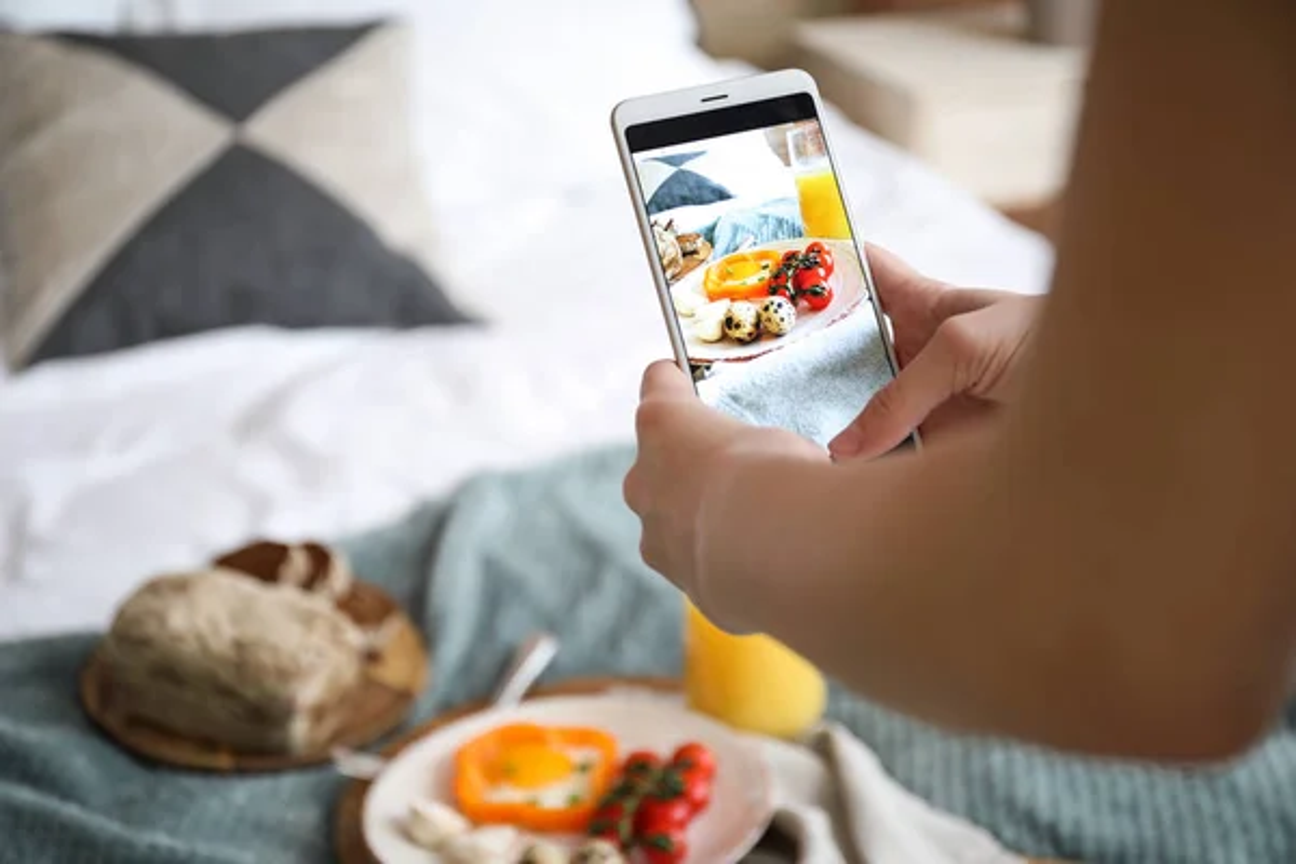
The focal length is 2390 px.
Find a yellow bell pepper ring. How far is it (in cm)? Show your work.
Pixel: (528, 772)
Edge pixels: (454, 785), (614, 767)
Span in the image = √((614 - 454)² + (785 - 767)²) = 161 px
Actual span ≈ 8.2 cm
Distance from the camera = focal length × actual span / span in the image = 2390 × 8.2 / 161 = 121.7 cm
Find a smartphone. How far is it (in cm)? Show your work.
Pixel: (754, 251)
Edge pixels: (694, 87), (828, 441)
Span in the image = √((828 - 694)² + (441 - 87)²) = 379 px
Actual span ≈ 15.3 cm
Distance from the camera = focal length × actual span / span in the image = 2390 × 15.3 / 379 = 96.5 cm
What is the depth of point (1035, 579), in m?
0.77
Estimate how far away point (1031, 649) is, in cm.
77.4
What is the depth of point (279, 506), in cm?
166.9
